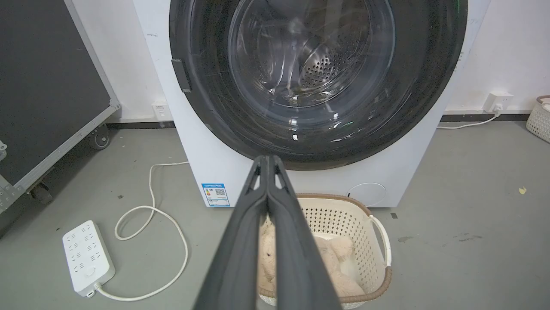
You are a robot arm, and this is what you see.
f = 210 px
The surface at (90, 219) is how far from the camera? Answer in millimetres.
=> 735 mm
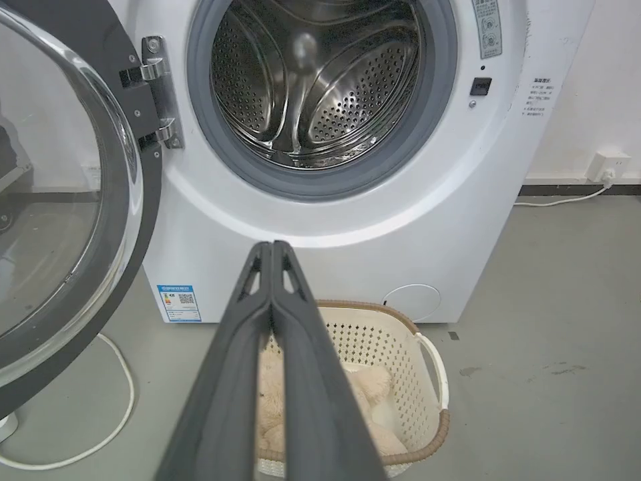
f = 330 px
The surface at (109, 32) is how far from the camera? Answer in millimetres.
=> 297 mm
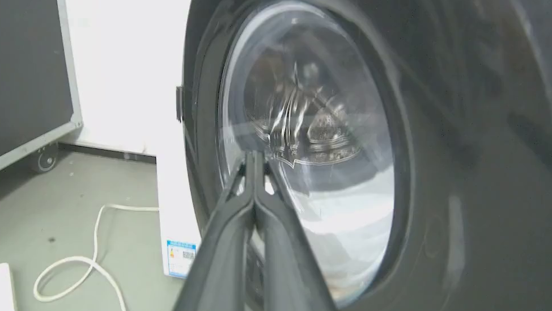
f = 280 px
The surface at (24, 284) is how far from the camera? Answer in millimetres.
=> 637 mm
